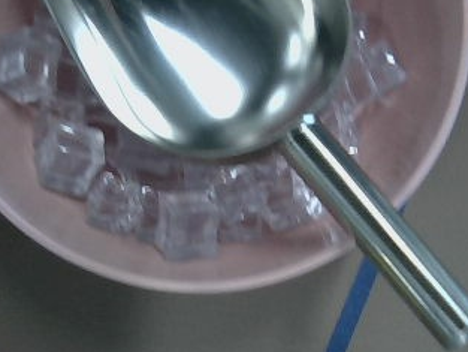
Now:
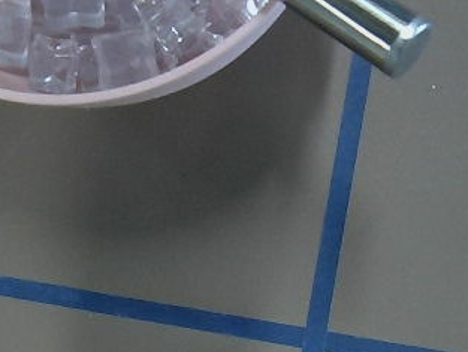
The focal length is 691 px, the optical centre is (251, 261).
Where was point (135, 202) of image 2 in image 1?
[145, 318]
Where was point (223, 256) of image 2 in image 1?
out of view
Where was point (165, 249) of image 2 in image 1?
out of view
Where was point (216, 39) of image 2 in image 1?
[274, 222]
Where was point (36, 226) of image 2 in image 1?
[43, 319]
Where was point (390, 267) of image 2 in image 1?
out of view
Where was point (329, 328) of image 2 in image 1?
out of view
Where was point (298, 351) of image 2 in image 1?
out of view
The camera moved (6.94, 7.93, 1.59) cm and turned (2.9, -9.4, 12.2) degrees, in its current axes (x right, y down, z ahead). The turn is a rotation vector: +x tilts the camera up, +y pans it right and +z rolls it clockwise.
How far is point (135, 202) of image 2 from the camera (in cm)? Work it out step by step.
Same point in image 1: (145, 318)
Lens distortion: small
Corrected for the turn = (145, 318) rotated by (-2.9, 9.4, -12.2) degrees = (276, 362)
Parallax in y = 362 - 202 = 160 px
Pixels from centre = 362 - 261 = 101 px
Depth = (focal length * move down - pixels from centre * move ahead) / parallax = (691 * 7.93 - 101 * 1.59) / 160 = (5479.63 - 160.59) / 160 = 5319.04 / 160 = 33.2 cm
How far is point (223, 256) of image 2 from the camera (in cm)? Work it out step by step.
Same point in image 1: out of view, so can't triangulate
Estimated depth: about 33.2 cm
